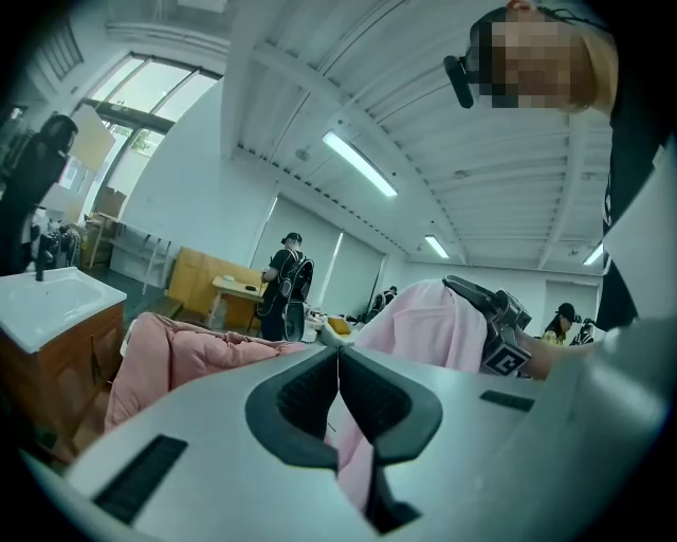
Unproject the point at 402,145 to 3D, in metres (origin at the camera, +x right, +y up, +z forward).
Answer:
(0.787, 1.511, 1.588)

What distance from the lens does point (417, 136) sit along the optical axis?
4.541ft

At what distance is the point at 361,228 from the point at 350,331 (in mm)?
2576

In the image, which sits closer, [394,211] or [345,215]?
[394,211]

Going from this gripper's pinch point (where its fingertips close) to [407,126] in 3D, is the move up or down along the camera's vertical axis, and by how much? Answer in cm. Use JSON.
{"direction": "up", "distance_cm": 160.6}

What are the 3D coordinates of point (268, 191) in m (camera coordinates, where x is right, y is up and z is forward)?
(-1.317, 1.480, 2.711)

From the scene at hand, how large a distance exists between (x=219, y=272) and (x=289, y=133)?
93.79 inches

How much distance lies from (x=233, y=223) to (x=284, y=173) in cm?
136.7

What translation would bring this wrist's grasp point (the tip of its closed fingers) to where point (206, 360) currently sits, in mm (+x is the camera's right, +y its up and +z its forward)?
(-441, -248, 288)

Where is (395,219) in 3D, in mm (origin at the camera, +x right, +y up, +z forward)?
(1296, 1127, 3428)

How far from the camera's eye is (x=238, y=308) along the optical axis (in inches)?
90.52

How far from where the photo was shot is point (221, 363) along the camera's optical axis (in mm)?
423

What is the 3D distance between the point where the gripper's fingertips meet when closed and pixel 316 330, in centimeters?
333.9

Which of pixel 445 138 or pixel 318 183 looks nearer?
pixel 445 138

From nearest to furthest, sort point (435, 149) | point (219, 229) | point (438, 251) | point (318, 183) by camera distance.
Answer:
point (435, 149) → point (219, 229) → point (318, 183) → point (438, 251)

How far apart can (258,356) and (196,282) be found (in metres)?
2.492

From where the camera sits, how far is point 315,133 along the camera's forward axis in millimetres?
1744

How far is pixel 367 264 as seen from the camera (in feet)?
15.050

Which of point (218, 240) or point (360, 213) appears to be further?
point (360, 213)

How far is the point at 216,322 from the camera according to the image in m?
1.973

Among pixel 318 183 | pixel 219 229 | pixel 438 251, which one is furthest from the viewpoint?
pixel 438 251

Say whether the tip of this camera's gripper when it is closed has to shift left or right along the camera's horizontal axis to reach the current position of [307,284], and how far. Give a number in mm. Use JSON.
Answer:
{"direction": "left", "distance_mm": 356}

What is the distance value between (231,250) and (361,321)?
3638mm

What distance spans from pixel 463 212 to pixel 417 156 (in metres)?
1.439

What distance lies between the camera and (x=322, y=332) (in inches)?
123.27

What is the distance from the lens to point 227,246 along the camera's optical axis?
241.1 cm

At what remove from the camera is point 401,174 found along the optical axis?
80.71 inches
